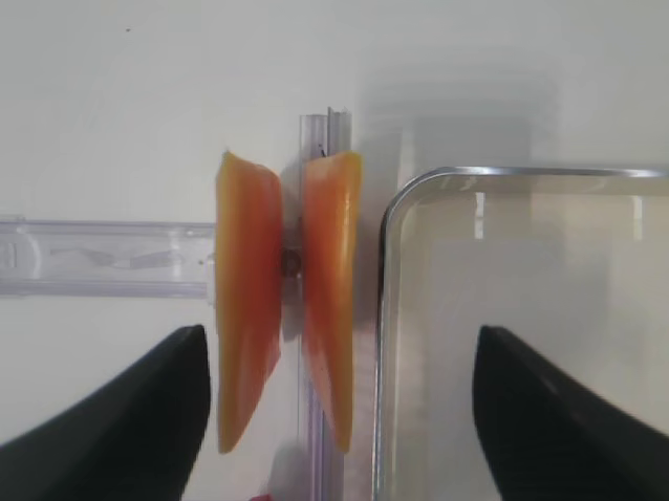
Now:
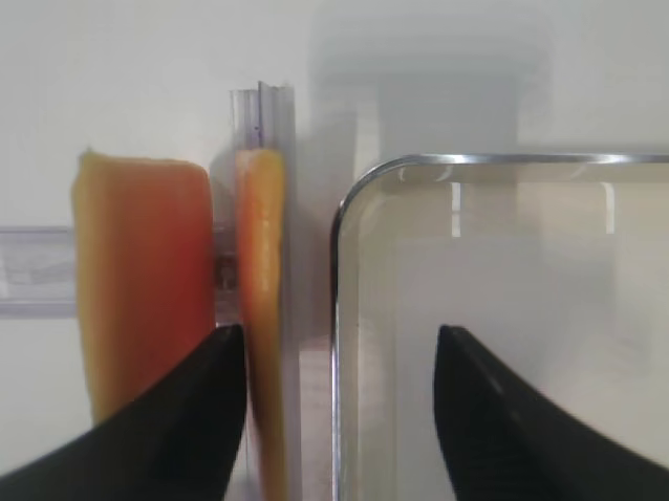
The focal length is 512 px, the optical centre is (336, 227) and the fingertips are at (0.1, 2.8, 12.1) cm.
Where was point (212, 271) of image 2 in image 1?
[280, 262]
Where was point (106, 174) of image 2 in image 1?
[237, 170]
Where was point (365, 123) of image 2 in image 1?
[407, 141]
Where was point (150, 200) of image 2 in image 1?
[256, 192]
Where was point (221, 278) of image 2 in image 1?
[286, 268]
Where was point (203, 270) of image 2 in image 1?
[275, 260]
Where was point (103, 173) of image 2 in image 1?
[236, 169]
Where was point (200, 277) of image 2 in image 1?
[273, 265]
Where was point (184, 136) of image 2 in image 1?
[260, 152]
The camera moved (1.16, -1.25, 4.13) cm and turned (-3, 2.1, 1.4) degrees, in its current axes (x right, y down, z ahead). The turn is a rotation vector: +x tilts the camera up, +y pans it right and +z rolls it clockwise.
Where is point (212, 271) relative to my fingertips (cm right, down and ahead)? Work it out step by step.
In image 1: (280, 262)
Lens distortion: small
With the camera's turn undone = (280, 262) rotated by (3, -2.1, -1.4) degrees = (262, 237)
Parallax in x = 262 - 212 = 50 px
Pixels from centre = 262 - 336 = -74 px
Depth = (focal length × move right - pixels from centre × move ahead) / parallax = (512 × 1.16 - (-74) × 4.13) / 50 = (593.92 - (-305.62)) / 50 = 899.54 / 50 = 18.0 cm
Right of the camera = (x - centre x) × depth / focal length = (212 - 336) × 18.0 / 512 = -4.4 cm
Down from the camera = (y - centre y) × depth / focal length = (271 - 227) × 18.0 / 512 = 1.5 cm
From the fingertips = (right, down, depth) - fingertips = (-4.4, 1.5, 18.0) - (0.1, 2.8, 12.1) = (-4.5, -1.3, 5.9) cm
Between the fingers? no
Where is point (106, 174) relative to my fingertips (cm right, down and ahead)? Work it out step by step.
In image 1: (237, 170)
Lens distortion: small
With the camera's turn undone = (237, 170) rotated by (3, -2.1, -1.4) degrees = (215, 145)
Parallax in x = 215 - 106 = 109 px
Pixels from centre = 215 - 336 = -121 px
Depth = (focal length × move right - pixels from centre × move ahead) / parallax = (512 × 1.16 - (-121) × 4.13) / 109 = (593.92 - (-499.73)) / 109 = 1093.65 / 109 = 10.0 cm
Right of the camera = (x - centre x) × depth / focal length = (106 - 336) × 10.0 / 512 = -4.5 cm
Down from the camera = (y - centre y) × depth / focal length = (174 - 227) × 10.0 / 512 = -1.0 cm
From the fingertips = (right, down, depth) - fingertips = (-4.5, -1.0, 10.0) - (0.1, 2.8, 12.1) = (-4.6, -3.8, -2.1) cm
Between the fingers? no
